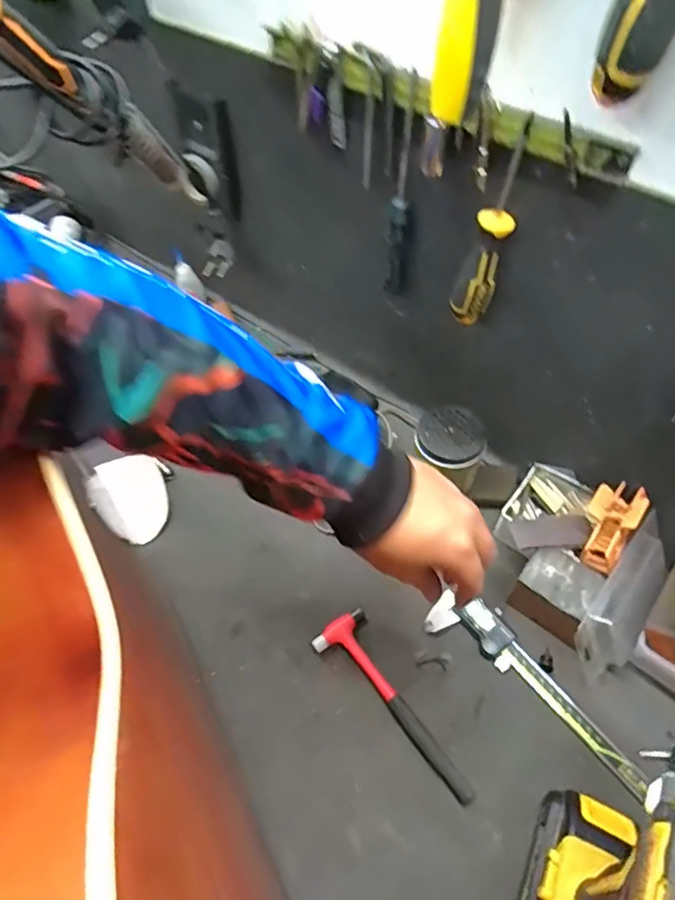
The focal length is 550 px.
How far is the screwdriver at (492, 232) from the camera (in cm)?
41.9
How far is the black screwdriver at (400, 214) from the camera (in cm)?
47.9
